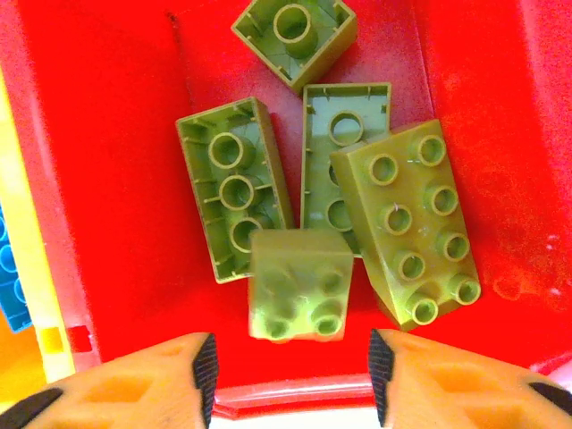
Q1. Quick check: the green square brick at 298,286 wider than 3 inches?
A1. no

Q2. What's the distance from my viewpoint to the long green brick at 227,140, in inches?
A2. 5

Q3. Measure how far the green square brick at 298,286 and the long green brick at 227,140 are from each other. I need it in inches.
A3. 2

